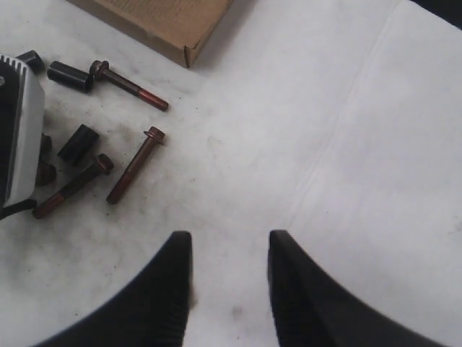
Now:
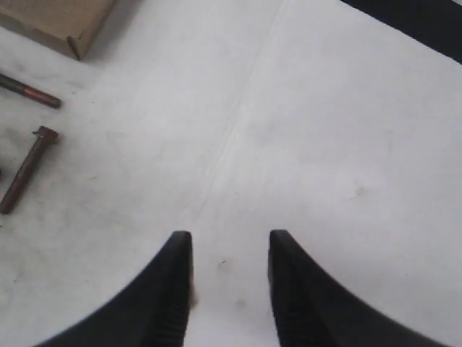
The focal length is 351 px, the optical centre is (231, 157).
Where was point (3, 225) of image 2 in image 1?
[109, 213]
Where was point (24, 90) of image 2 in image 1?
[139, 91]
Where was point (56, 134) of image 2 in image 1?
[164, 135]
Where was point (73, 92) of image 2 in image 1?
[180, 97]
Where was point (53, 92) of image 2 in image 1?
[162, 96]
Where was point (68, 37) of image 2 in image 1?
[185, 47]
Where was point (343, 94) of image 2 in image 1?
[447, 119]
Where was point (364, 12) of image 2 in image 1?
out of view
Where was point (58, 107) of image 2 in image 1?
[166, 110]
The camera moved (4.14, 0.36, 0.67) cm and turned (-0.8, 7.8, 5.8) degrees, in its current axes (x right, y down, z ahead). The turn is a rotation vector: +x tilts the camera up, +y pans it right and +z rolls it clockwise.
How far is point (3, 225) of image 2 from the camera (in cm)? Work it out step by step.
Match in image 1: (109, 213)
Lens distortion: small
Corrected for the turn = (109, 213) rotated by (0.8, -7.8, -5.8) degrees = (59, 226)
Parallax in x = 59 - 3 = 56 px
Pixels from centre = 59 - 231 = -172 px
Depth = (focal length × move right - pixels from centre × move ahead) / parallax = (351 × 4.14 - (-172) × 0.67) / 56 = (1453.14 - (-115.24)) / 56 = 1568.38 / 56 = 28.0 cm
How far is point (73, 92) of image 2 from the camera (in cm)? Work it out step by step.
Match in image 1: (180, 97)
Lens distortion: small
Corrected for the turn = (180, 97) rotated by (0.8, -7.8, -5.8) degrees = (123, 98)
Parallax in x = 123 - 73 = 50 px
Pixels from centre = 123 - 231 = -108 px
Depth = (focal length × move right - pixels from centre × move ahead) / parallax = (351 × 4.14 - (-108) × 0.67) / 50 = (1453.14 - (-72.36)) / 50 = 1525.5 / 50 = 30.5 cm
